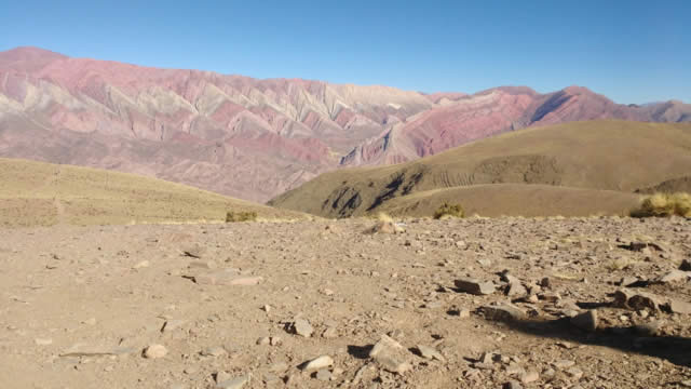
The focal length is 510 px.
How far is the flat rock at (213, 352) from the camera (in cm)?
520.3
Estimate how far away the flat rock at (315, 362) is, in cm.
476.2
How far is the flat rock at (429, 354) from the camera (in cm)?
476.4
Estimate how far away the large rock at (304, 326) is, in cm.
563.1
